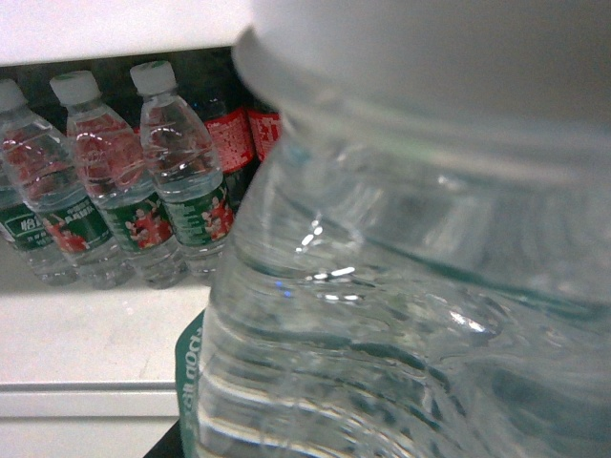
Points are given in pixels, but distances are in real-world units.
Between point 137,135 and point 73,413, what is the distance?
0.273 meters

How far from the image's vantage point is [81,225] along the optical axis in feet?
1.243

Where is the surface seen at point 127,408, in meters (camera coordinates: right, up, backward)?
(-0.175, -0.160, -0.355)

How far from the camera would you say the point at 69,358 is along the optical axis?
1.229 feet

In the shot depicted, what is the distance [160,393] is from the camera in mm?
343

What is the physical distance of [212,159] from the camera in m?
0.346

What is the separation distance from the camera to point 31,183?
13.50 inches

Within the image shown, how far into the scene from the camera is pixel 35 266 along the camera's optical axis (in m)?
0.429

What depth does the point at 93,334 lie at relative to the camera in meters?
0.392

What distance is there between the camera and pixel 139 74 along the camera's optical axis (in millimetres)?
300

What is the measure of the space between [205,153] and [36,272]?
275 mm

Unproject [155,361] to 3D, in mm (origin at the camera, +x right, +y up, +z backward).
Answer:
(-150, -116, -360)

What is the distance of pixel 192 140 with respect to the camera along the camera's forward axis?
12.96 inches

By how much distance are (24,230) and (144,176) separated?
0.526 ft

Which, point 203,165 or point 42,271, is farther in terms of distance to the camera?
point 42,271

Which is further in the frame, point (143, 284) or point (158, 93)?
point (143, 284)

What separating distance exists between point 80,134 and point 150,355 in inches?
8.33

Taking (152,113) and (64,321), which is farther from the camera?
(64,321)

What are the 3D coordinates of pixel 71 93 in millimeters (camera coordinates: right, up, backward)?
(-197, 119, -305)

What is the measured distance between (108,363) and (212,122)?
0.254 m

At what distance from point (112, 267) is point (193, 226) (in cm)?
13.2
